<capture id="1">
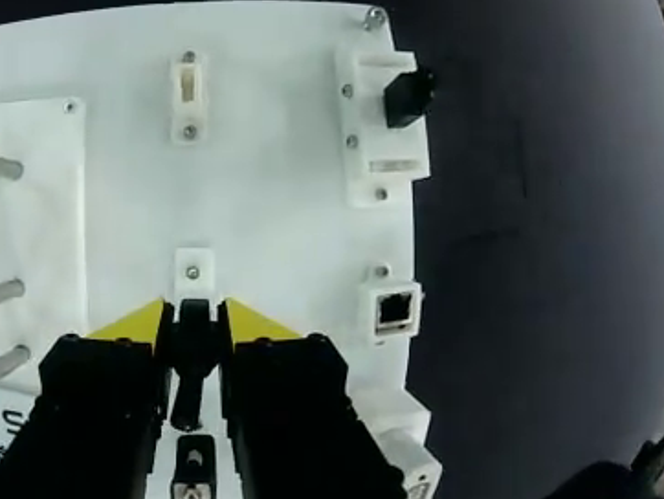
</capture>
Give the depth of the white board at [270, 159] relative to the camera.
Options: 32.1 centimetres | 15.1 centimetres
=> 15.1 centimetres
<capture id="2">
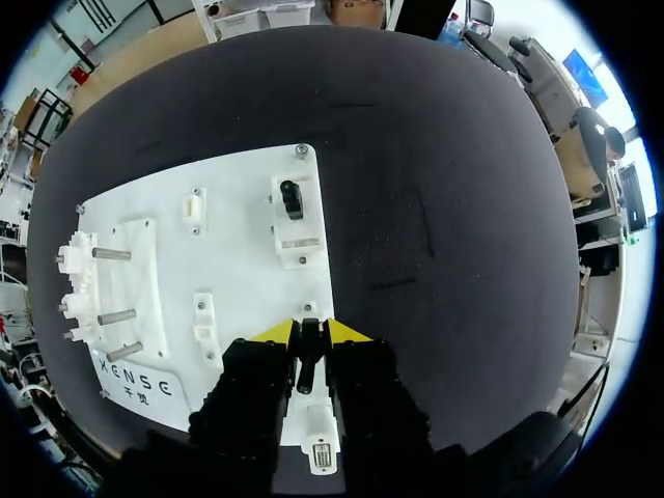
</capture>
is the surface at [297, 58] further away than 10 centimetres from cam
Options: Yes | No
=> Yes
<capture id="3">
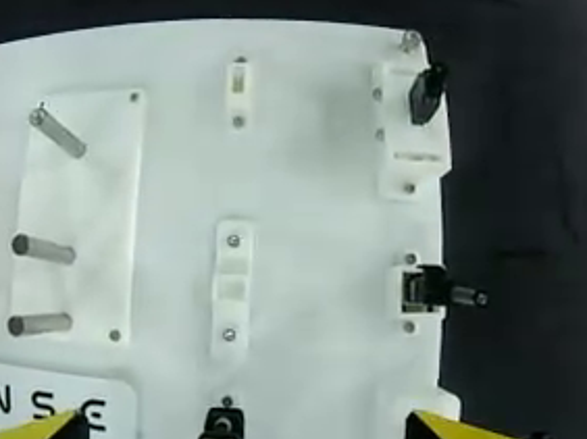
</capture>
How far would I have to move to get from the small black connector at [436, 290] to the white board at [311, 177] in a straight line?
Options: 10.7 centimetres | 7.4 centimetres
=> 7.4 centimetres
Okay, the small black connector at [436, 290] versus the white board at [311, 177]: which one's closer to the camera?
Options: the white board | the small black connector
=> the small black connector
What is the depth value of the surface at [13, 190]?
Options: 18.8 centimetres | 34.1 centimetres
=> 18.8 centimetres
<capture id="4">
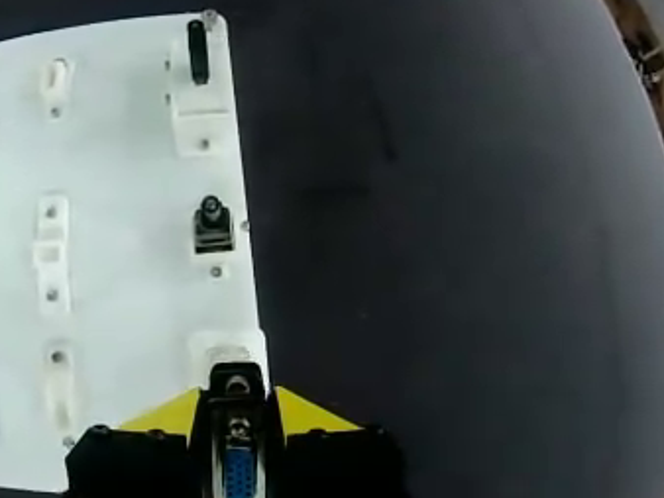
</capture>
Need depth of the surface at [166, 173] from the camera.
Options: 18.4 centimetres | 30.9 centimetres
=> 18.4 centimetres
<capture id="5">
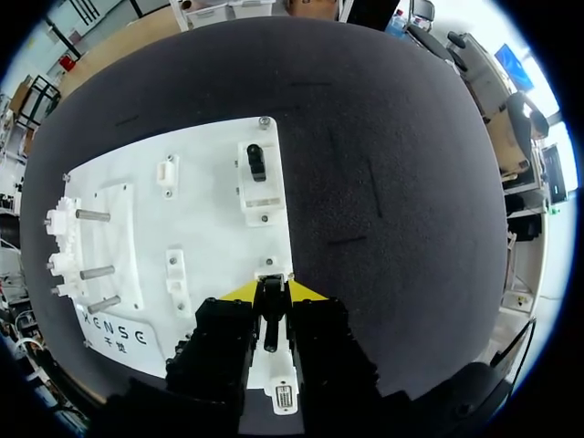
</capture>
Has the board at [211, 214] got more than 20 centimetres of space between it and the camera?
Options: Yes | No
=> No
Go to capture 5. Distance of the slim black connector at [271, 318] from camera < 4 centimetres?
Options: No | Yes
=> No
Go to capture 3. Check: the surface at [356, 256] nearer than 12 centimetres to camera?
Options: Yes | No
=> No
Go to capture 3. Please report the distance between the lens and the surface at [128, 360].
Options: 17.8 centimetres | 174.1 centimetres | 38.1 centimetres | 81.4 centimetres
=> 17.8 centimetres
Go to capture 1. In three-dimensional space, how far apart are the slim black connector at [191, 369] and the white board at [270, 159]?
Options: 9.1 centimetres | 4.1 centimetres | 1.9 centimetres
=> 9.1 centimetres
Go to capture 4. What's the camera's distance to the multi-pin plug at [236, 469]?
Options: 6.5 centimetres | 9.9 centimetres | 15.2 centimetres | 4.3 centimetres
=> 9.9 centimetres
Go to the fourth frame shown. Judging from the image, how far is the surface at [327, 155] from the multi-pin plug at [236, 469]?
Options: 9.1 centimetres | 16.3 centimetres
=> 16.3 centimetres
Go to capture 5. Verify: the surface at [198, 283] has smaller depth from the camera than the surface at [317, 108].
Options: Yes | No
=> Yes
